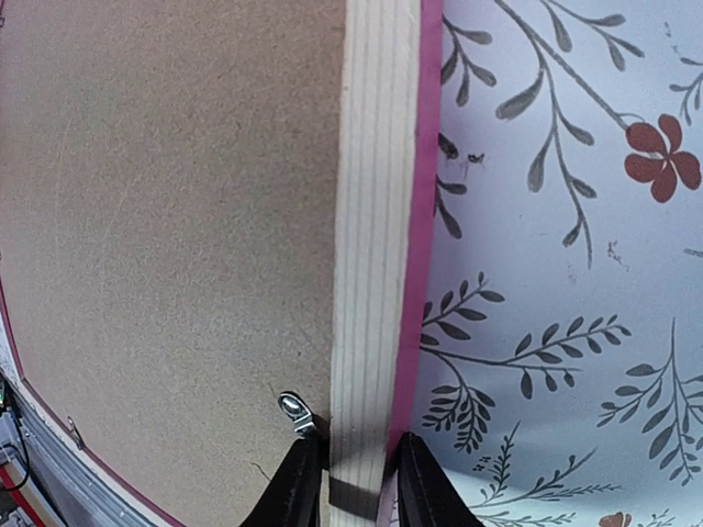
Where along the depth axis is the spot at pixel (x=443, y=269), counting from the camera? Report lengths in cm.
Maybe 8.2 centimeters.
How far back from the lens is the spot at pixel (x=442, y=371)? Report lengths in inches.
Looks like 3.4 inches.
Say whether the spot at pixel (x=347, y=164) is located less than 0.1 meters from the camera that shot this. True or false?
True.
